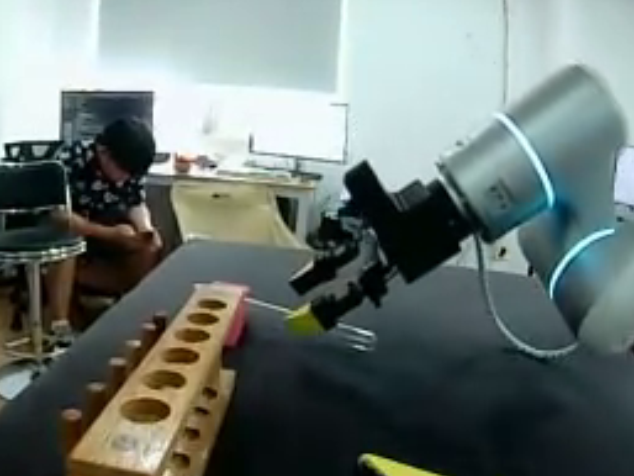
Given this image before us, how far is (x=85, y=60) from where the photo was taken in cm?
280.1

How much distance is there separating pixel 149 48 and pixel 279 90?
807 millimetres

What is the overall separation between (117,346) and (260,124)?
8.035 feet

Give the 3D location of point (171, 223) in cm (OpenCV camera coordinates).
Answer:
(-67.6, -7.2, 235.9)

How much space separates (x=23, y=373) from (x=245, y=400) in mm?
1643

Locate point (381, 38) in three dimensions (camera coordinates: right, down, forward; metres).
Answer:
(0.402, -1.082, 2.717)

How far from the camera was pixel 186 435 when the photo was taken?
31.4cm

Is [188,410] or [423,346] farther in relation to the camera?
[423,346]

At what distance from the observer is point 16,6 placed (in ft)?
7.69

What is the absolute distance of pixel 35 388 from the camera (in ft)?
1.16

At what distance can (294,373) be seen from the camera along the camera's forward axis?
0.46m

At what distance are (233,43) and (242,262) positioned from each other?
2229mm

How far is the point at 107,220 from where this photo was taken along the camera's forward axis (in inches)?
76.24

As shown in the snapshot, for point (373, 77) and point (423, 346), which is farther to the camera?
point (373, 77)

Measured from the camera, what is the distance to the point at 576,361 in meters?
0.59

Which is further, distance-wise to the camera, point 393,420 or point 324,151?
point 324,151

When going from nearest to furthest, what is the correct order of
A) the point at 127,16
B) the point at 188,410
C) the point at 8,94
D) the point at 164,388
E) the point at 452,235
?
1. the point at 188,410
2. the point at 164,388
3. the point at 452,235
4. the point at 8,94
5. the point at 127,16

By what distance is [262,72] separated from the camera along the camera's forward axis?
276.2 centimetres

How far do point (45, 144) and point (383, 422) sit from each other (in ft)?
8.12

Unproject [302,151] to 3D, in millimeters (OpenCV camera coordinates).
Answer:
(-70, -462, 2787)

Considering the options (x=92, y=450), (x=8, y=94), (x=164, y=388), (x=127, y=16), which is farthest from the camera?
(x=127, y=16)

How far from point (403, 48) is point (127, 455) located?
9.308ft

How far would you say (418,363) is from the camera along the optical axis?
0.53 meters
